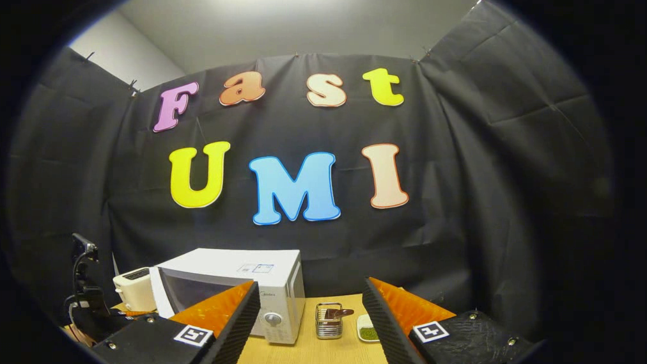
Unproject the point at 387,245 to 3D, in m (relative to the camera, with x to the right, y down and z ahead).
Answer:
(0.268, 0.292, 0.771)

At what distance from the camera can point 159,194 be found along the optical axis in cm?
74.0

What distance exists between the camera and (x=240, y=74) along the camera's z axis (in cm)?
90.0

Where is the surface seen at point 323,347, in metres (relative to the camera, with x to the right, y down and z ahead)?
(0.010, 0.473, 0.359)

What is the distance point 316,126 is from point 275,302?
0.761m

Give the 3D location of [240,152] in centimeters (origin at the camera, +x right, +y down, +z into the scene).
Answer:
(-35.0, -14.8, 81.4)

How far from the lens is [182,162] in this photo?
778 millimetres

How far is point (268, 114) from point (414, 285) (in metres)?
1.083

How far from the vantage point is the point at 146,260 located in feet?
2.174

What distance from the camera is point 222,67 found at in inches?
35.91

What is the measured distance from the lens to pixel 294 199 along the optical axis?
79.4cm

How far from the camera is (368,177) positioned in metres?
0.829

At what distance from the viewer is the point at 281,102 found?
0.876 m

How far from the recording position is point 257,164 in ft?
2.655

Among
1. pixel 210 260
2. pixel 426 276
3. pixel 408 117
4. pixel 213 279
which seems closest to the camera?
pixel 213 279

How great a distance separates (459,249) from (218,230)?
105.7 cm

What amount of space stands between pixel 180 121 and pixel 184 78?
0.389 m

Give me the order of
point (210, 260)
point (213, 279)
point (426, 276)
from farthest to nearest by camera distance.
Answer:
point (426, 276) → point (210, 260) → point (213, 279)

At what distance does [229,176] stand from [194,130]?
0.351 metres

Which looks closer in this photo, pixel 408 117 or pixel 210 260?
pixel 210 260

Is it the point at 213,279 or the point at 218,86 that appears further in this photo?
the point at 218,86

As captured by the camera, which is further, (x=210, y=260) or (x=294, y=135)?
(x=294, y=135)

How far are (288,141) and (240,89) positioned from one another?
44.0 cm
